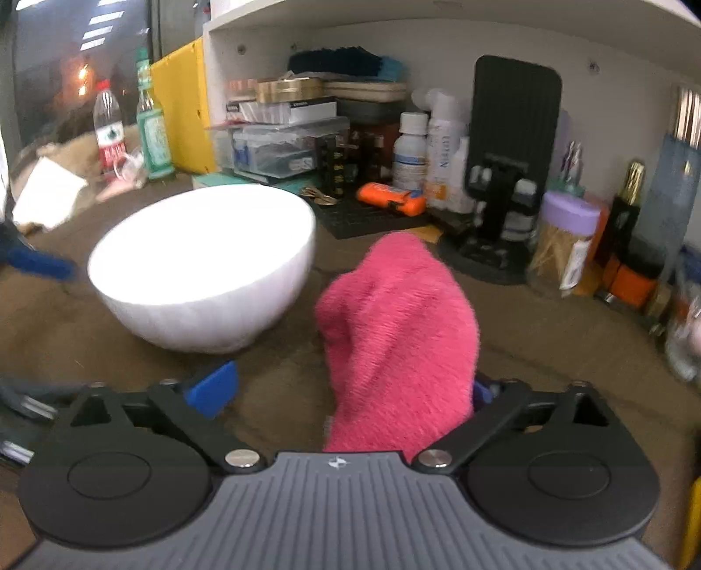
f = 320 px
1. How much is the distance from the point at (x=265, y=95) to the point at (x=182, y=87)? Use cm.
19.2 cm
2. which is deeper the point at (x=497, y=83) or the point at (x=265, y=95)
the point at (x=265, y=95)
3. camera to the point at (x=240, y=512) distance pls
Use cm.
4.2 cm
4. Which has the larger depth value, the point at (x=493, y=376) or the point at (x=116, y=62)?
the point at (x=116, y=62)
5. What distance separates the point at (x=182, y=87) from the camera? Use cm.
38.3 cm
